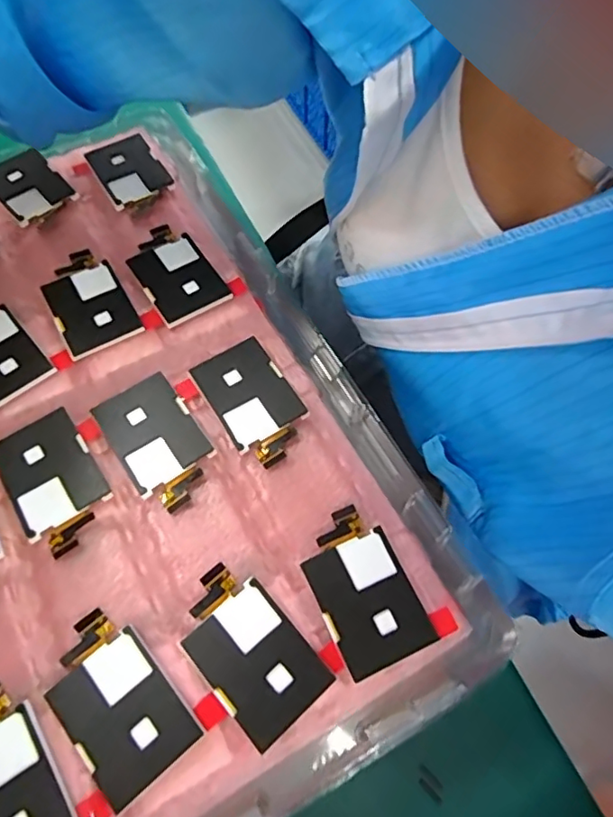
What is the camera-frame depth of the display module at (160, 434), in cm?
24.1
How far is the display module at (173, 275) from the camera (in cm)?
28.3
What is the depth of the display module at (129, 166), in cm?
31.5
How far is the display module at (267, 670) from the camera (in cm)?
20.3
